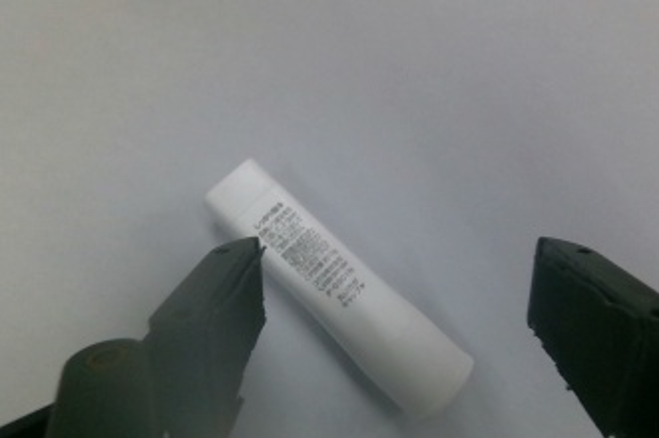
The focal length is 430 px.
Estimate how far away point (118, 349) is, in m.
0.064
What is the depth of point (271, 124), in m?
0.152
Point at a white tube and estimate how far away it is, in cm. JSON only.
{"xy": [403, 353], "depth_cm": 11.6}
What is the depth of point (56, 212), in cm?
13.5
